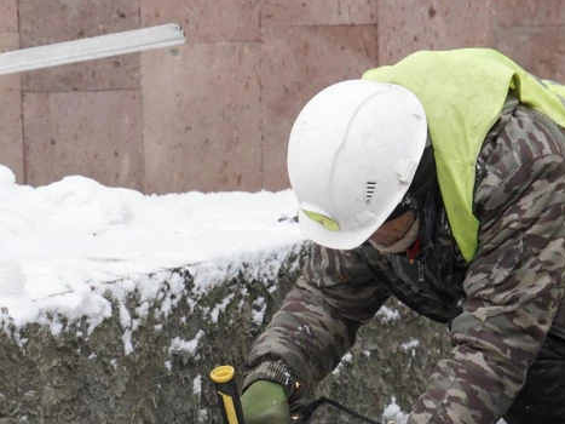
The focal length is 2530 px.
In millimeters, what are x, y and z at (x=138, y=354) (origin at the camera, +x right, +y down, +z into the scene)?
(-304, 300, 5342)

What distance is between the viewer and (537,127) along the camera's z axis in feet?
16.6

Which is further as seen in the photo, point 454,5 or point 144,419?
point 454,5

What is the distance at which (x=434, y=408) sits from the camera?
15.9 feet

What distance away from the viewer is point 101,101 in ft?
33.4

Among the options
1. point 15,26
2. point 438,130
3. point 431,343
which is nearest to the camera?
point 438,130

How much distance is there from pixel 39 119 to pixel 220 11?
85 cm

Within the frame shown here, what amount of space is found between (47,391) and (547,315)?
984 mm

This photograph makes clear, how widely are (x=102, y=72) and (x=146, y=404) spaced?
191 inches

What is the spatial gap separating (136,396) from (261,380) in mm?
330

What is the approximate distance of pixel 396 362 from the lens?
7242 millimetres

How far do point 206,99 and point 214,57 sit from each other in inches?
7.1

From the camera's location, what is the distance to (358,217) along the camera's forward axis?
199 inches

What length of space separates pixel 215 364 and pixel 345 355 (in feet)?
2.94

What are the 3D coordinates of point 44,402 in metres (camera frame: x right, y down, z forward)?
(-0.46, 0.37, 4.86)

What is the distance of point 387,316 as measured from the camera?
7.13m

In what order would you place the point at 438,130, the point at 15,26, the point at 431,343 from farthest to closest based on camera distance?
the point at 15,26 > the point at 431,343 > the point at 438,130

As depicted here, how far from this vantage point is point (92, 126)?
10.2 metres

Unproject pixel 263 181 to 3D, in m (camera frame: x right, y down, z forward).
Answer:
(-0.08, -0.13, 10.38)

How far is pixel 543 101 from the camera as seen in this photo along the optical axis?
5327 millimetres

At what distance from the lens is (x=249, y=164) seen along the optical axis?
10316 mm

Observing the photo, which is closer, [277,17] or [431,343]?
[431,343]
